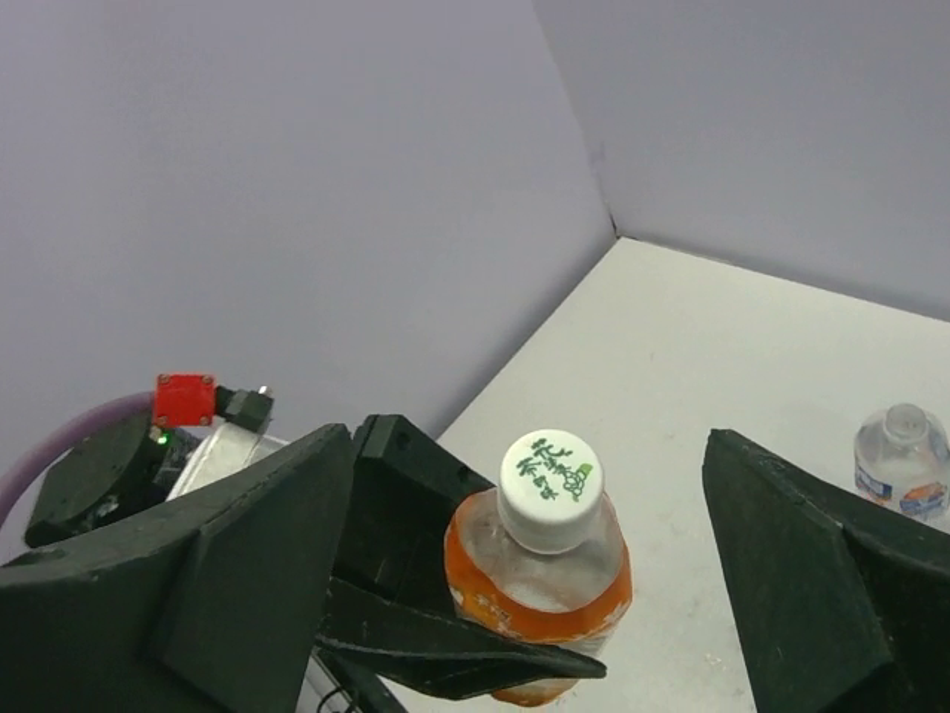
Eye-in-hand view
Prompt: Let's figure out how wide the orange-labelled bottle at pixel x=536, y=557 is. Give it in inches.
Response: 2.4 in

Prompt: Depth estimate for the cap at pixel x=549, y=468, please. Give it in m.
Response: 0.181 m or so.

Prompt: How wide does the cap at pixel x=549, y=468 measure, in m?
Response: Probably around 0.028 m.

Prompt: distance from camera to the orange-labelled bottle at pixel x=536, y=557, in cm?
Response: The depth is 19.4 cm.

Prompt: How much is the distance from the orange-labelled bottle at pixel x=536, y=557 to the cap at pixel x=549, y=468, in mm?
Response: They're about 32 mm apart.

